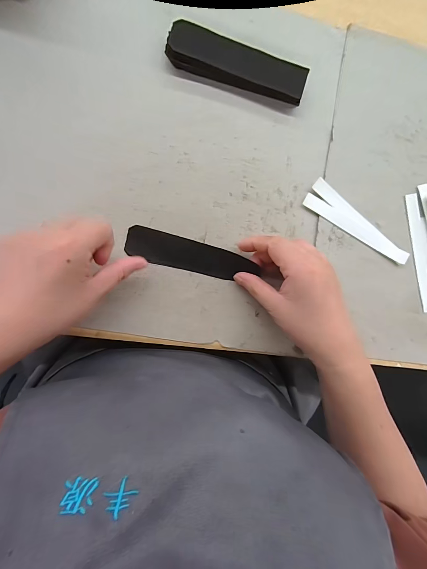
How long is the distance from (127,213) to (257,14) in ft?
0.825

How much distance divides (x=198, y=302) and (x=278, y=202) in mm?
141

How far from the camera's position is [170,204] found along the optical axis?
0.995 feet

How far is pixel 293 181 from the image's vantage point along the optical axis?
32.0cm

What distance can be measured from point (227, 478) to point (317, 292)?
0.156 m

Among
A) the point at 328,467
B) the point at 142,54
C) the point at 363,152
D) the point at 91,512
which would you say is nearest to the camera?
the point at 91,512

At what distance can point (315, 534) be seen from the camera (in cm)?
17.0

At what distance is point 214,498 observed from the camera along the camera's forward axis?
17.4 centimetres

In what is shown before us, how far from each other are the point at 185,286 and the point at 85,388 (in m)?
0.136

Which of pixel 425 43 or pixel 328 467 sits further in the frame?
pixel 425 43

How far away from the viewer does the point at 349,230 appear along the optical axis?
1.082 feet

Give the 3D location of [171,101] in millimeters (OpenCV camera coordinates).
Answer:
(-42, -186, 295)

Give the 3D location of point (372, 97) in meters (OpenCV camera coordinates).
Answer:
(0.178, -0.210, 0.325)

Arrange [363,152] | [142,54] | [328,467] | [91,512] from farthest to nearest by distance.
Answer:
[363,152]
[142,54]
[328,467]
[91,512]

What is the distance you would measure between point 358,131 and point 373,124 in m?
0.021

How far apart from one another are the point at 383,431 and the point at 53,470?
27.6 centimetres

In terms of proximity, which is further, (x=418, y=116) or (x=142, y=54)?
(x=418, y=116)

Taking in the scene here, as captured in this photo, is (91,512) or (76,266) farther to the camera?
(76,266)

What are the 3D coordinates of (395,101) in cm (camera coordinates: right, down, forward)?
(20.7, -20.8, 33.0)

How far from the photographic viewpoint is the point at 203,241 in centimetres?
30.7

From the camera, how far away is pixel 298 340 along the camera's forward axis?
0.260 meters

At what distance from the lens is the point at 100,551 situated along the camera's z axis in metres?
0.139

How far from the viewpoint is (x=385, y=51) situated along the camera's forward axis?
12.73 inches
